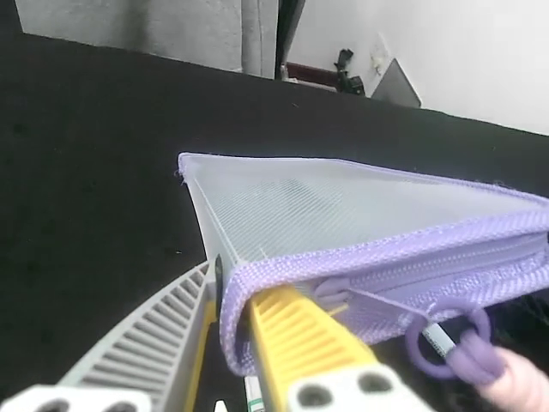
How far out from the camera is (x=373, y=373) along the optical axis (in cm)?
7.3

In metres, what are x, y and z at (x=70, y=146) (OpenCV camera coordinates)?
(-0.143, -0.040, 0.289)

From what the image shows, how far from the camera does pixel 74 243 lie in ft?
0.790

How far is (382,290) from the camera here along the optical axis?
0.406 ft

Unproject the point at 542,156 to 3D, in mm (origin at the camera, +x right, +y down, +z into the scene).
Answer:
(307, -49, 432)

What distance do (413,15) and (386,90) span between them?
246 mm

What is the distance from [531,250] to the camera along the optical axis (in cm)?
13.0

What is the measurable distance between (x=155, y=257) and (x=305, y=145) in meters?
0.172

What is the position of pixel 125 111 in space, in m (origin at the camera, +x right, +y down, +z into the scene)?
(-0.116, -0.075, 0.327)

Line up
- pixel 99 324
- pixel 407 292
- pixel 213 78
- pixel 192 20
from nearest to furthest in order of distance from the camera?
pixel 407 292
pixel 99 324
pixel 213 78
pixel 192 20

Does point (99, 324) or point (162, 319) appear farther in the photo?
point (99, 324)

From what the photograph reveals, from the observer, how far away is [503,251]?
0.421ft

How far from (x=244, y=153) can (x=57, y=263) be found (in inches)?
6.40

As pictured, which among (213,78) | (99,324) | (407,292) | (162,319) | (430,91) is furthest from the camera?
(430,91)

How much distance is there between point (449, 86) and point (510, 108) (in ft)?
0.723

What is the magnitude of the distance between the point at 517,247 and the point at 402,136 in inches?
11.14

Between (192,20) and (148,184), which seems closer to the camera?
(148,184)

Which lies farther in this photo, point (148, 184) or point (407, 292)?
point (148, 184)

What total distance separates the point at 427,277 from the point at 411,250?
0.017m

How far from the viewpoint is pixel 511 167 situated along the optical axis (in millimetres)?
404

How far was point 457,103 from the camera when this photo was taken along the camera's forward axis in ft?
3.570

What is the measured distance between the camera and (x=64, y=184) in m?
0.267

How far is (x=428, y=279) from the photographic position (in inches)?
4.93
